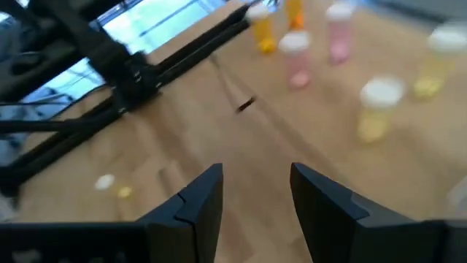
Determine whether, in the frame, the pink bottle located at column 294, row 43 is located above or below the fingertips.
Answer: Above
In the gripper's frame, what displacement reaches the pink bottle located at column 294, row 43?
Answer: Right 4.5 cm; up 5.5 cm; forward 15.5 cm
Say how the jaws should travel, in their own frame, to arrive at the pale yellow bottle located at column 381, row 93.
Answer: Right 9.7 cm; up 2.0 cm; forward 7.9 cm
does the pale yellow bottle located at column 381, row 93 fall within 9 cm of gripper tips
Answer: No
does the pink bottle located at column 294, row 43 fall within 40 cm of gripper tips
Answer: Yes
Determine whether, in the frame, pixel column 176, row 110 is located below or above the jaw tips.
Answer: Above
